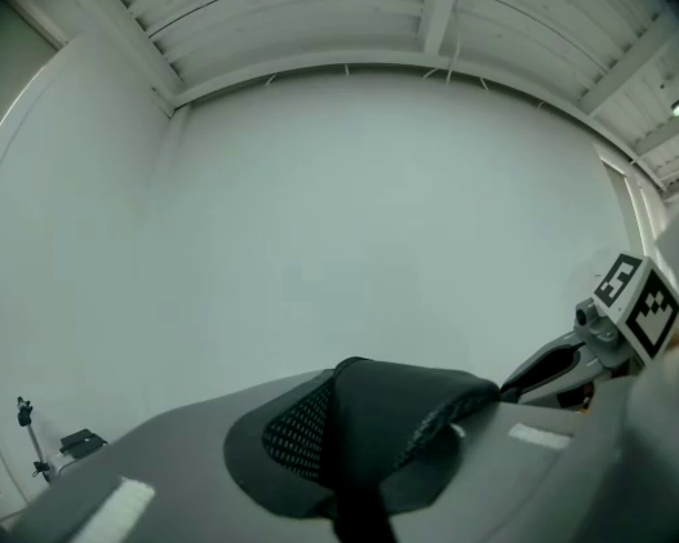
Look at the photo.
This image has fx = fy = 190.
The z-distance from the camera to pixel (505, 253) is 82 cm.
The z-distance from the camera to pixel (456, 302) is 80 cm.
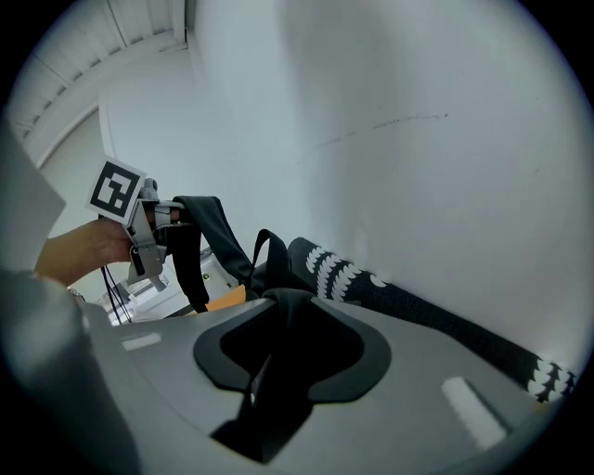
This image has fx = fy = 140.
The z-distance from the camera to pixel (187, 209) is 17 cm.
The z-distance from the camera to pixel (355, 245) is 33 cm.
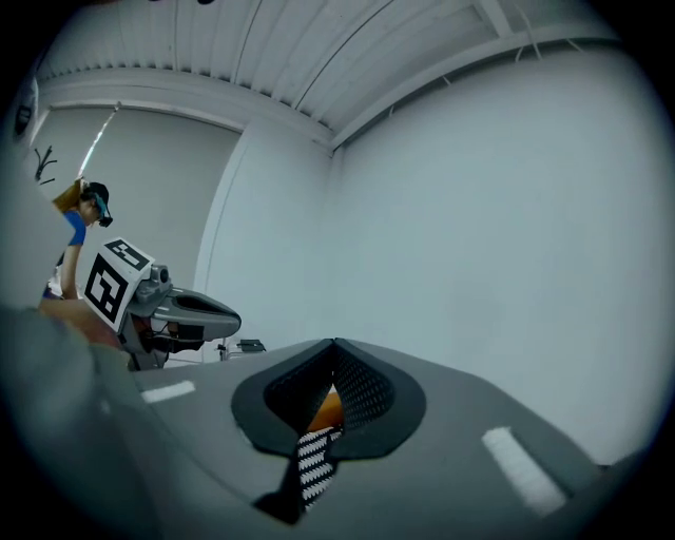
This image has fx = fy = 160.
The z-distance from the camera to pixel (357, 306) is 107 cm.
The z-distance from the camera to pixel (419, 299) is 74 cm.
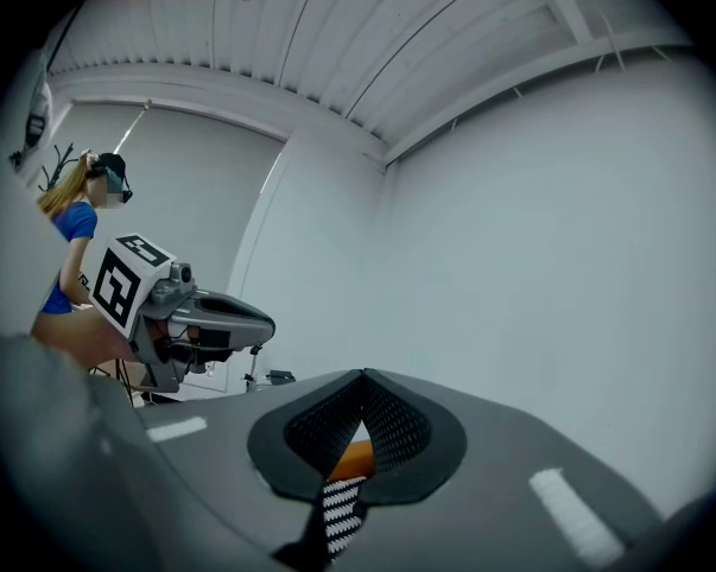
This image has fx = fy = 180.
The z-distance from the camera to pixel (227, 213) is 122 cm.
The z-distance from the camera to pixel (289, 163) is 128 cm.
